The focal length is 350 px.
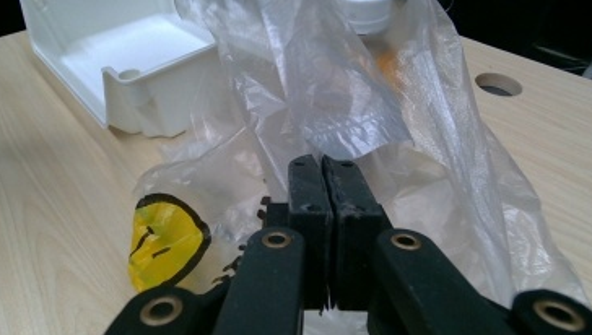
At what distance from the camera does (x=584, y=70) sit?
129.3 centimetres

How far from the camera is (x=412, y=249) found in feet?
0.23

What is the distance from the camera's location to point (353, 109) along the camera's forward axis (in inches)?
5.43

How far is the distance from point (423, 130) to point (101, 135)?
12.03 inches

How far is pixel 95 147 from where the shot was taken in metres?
0.33

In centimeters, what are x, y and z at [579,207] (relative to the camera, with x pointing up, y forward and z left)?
(-3.1, 28.5, -22.3)

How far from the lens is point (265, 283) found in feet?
0.19

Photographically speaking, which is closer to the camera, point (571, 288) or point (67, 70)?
point (571, 288)

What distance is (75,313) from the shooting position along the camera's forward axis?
8.71 inches

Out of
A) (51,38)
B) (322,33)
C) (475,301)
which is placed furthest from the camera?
(51,38)

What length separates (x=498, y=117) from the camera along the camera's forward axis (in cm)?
36.3

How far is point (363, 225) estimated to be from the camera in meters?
0.08

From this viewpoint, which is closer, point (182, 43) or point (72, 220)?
point (72, 220)

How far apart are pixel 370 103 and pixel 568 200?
0.25 m

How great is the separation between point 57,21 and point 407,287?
0.52 metres

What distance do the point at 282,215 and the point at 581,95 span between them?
1.462ft

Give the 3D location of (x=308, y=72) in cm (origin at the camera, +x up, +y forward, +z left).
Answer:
(3.8, 14.2, -0.5)

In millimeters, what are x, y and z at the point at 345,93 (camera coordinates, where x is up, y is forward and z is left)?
(29, 140, -20)

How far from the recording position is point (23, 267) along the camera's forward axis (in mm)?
243

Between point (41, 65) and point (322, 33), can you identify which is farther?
point (41, 65)

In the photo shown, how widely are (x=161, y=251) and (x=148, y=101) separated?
0.482 ft

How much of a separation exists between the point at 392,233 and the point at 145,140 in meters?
0.31

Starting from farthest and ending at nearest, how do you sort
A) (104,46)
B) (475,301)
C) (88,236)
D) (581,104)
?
(104,46) > (581,104) > (88,236) > (475,301)
